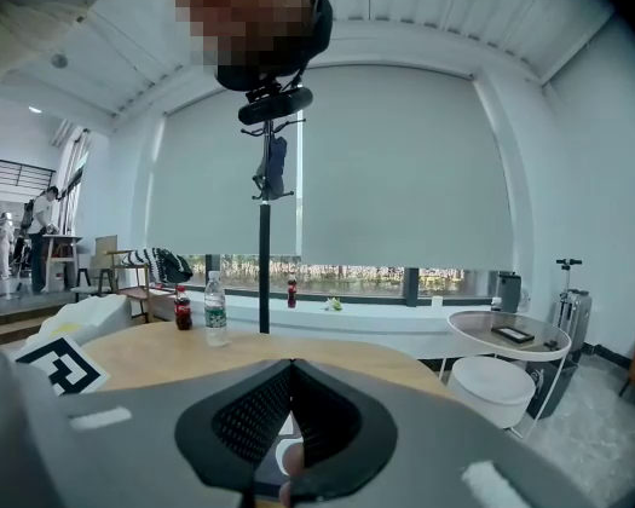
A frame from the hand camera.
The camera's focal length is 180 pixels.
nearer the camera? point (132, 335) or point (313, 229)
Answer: Point (132, 335)
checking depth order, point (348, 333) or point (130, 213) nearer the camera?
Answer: Point (348, 333)
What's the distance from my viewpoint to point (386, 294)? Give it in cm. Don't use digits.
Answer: One hundred thirty-five centimetres
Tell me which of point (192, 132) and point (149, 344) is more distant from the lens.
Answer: Point (192, 132)
